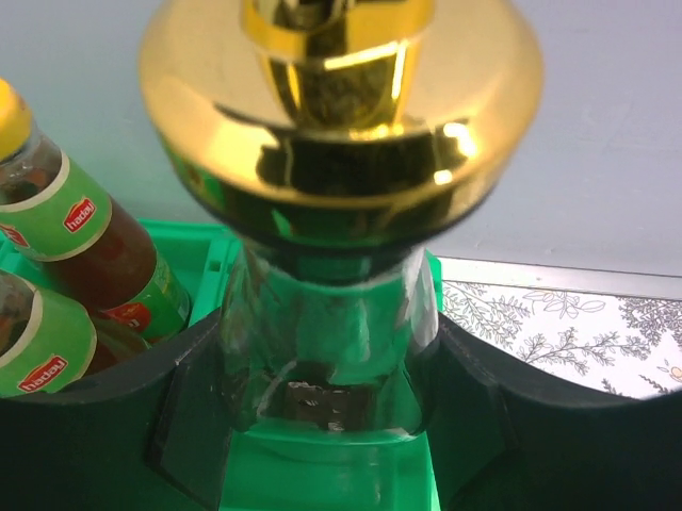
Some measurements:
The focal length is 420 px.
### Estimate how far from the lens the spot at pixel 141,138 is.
around 0.25 m

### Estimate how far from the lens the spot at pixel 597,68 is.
around 0.19 m

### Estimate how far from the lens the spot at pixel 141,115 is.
around 0.24 m

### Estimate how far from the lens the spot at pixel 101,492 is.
around 0.06 m

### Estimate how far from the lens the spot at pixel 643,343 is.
around 0.30 m

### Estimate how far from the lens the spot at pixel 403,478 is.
around 0.23 m

